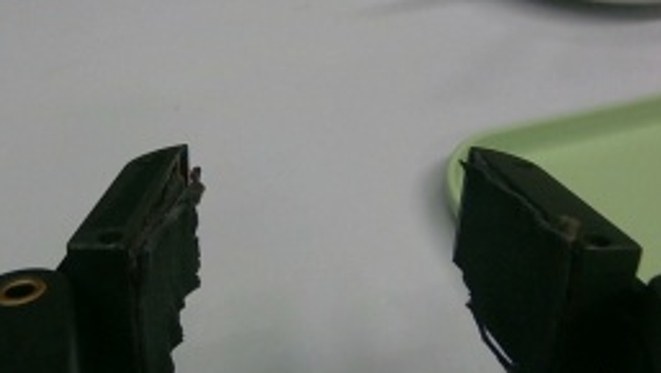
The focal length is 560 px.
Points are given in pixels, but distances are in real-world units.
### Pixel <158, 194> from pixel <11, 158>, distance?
I'd say 0.19 m.

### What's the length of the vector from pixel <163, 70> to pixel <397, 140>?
Straight line: 0.13 m.

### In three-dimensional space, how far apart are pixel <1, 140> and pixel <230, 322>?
roughly 0.15 m

